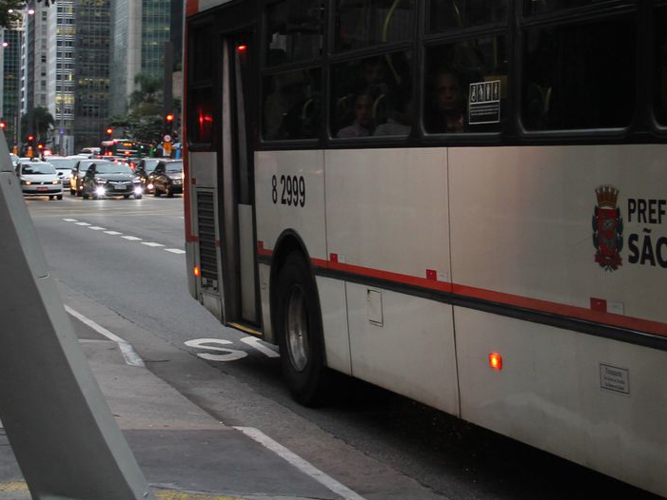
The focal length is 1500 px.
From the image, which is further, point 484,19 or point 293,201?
point 293,201

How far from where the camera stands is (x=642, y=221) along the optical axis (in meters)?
6.29

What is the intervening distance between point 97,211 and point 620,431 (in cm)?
3804

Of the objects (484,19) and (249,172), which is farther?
(249,172)

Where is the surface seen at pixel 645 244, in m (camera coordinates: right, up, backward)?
(1.28, 0.02, -6.27)

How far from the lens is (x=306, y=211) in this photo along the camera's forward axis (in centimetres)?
1039

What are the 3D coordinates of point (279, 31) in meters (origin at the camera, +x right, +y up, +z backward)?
(-0.39, 1.59, -10.90)

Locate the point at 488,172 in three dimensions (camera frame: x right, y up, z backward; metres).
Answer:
(0.78, 0.39, -7.67)

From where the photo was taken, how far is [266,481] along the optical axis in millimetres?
7857

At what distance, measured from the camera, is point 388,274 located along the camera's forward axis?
9.02 m

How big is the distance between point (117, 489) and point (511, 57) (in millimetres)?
2973

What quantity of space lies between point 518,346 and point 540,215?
2.28 ft

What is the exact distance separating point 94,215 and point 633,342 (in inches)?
1379

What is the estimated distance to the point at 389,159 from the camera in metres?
8.98

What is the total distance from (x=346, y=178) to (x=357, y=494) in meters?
2.62

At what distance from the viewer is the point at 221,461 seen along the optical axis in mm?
8357

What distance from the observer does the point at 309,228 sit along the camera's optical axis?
10.3 metres

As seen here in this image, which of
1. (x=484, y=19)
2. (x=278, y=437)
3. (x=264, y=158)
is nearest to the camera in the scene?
(x=484, y=19)

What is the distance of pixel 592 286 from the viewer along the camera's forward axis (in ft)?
21.9

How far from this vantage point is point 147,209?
45.6m

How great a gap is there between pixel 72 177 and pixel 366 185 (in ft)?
191

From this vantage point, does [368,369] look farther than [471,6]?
Yes

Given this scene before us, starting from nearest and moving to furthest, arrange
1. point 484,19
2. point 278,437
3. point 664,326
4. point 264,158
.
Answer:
1. point 664,326
2. point 484,19
3. point 278,437
4. point 264,158
